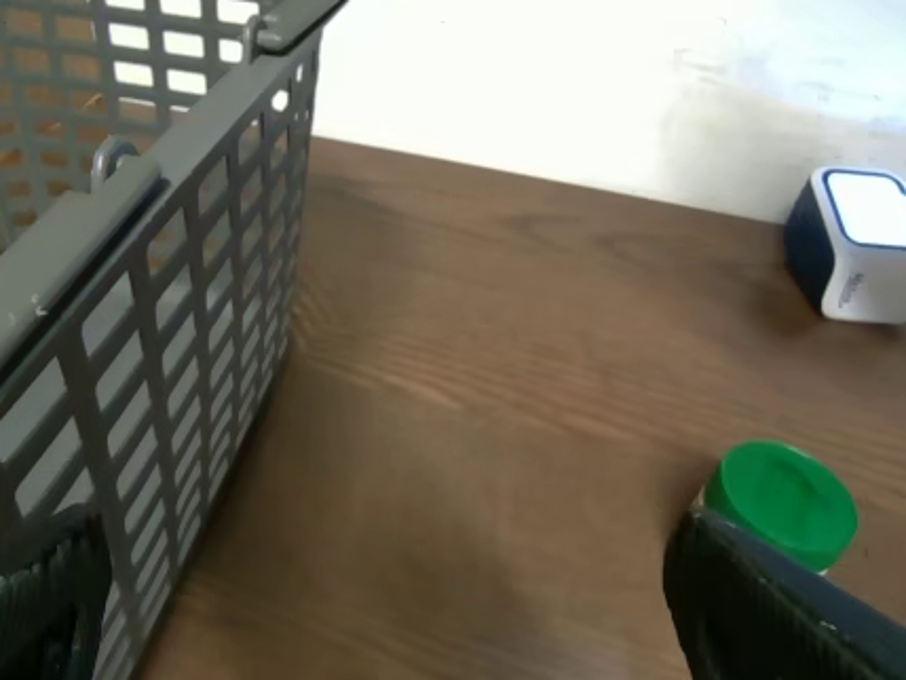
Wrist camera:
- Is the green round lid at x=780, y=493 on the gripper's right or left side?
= right
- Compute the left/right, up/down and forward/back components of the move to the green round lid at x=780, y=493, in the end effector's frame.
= right: 202 mm, then down: 167 mm, then forward: 196 mm
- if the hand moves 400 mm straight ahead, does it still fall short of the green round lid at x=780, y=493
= no
